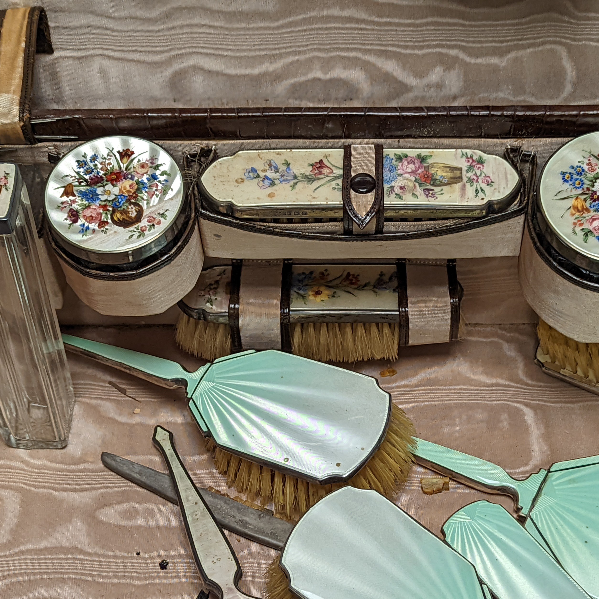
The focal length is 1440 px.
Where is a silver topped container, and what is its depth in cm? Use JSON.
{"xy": [123, 226], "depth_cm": 77.6}
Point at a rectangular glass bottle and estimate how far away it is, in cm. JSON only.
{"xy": [5, 299], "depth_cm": 77.8}
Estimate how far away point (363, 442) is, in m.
0.803
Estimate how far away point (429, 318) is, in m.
0.841
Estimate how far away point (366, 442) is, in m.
0.803
